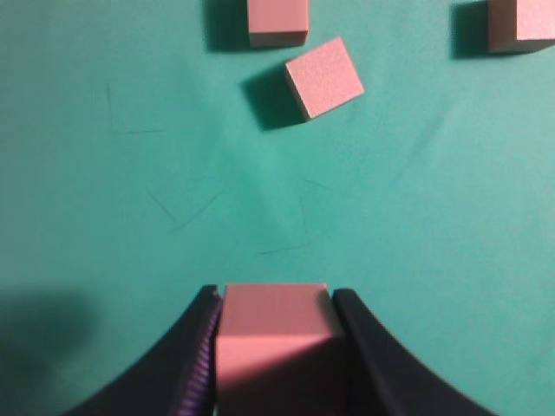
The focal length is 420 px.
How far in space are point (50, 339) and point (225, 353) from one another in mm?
197

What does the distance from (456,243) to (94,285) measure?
0.684 feet

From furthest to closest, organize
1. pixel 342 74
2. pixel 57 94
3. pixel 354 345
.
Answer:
pixel 57 94
pixel 342 74
pixel 354 345

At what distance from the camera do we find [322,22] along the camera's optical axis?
238mm

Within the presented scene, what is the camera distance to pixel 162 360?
0.261 ft

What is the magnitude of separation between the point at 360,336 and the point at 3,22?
25.2cm

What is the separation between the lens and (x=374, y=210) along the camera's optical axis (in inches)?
9.65

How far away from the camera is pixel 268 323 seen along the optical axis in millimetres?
100

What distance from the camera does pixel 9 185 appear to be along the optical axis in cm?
23.9

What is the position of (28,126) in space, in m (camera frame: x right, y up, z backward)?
(-0.139, 0.037, -0.237)

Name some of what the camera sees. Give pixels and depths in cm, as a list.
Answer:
- table (105, 217): 24.1 cm
- tilted cube (325, 77): 20.8 cm

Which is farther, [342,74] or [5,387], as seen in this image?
[5,387]

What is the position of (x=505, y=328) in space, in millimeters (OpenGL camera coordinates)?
(133, -81, -253)

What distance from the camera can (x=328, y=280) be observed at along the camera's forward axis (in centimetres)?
24.7

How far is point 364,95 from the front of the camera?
0.241 m

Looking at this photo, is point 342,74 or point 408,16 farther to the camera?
point 408,16

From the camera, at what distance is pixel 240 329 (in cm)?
9.7

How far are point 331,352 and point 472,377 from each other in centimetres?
20.3
